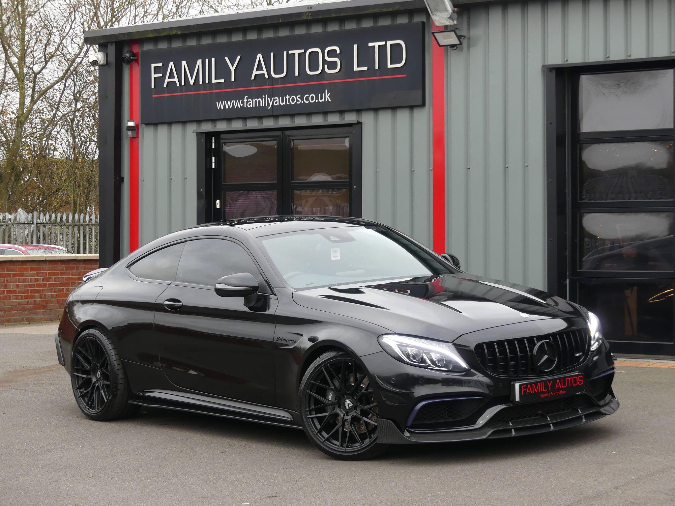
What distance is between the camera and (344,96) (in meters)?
11.0

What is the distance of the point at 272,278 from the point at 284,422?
965 mm

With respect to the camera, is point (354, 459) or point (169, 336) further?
point (169, 336)

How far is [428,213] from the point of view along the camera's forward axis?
10.6m

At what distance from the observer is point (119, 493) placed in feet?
15.6

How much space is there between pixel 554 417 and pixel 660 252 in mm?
5097

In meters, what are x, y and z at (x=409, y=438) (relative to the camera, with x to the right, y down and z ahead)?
(0.41, 1.05, 4.89)

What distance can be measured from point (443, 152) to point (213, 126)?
3361mm

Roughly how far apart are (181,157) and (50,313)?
5.45 meters

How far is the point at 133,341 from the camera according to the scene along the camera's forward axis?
263 inches

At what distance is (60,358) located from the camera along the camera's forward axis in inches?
294

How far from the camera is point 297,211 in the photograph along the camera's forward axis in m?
11.6

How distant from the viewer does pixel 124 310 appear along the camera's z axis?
22.3ft

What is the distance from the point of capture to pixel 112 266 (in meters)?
7.41

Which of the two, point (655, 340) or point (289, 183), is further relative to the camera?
point (289, 183)

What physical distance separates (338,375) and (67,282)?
12.2 m

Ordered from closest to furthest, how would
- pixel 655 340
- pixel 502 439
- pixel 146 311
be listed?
pixel 502 439, pixel 146 311, pixel 655 340

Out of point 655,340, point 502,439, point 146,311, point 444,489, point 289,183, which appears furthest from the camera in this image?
point 289,183

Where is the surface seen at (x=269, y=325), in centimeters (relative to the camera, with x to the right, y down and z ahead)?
(-44, 48, 568)

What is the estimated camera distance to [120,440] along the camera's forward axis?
20.4 ft

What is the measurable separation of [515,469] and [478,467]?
0.69 ft

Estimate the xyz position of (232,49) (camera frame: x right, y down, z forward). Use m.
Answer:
(-1.42, -2.75, 11.74)

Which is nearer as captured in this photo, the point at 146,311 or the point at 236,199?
the point at 146,311
